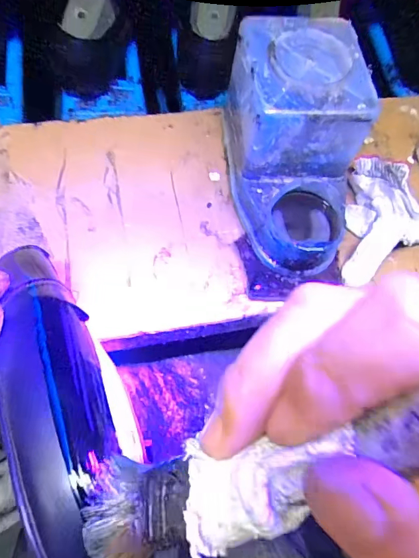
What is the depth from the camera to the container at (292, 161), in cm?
35.0
